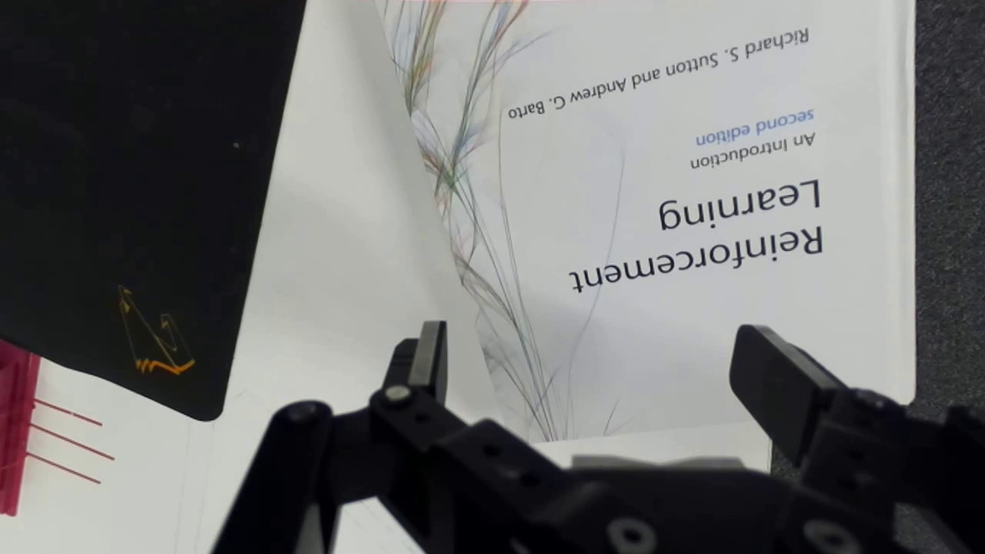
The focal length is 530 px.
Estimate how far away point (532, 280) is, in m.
0.237
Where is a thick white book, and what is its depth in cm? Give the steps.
Position in the image: (665, 139)
Edge pixels: (444, 220), (913, 218)
Span in pixels = sqrt((913 - 444)**2 + (220 - 218)**2) = 469 px
Physical span ~ 18.3 cm
Distance = focal length * physical span / span in pixels = 530 * 18.3 / 469 = 20.7 cm
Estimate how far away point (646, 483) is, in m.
0.086
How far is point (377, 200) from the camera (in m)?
0.279
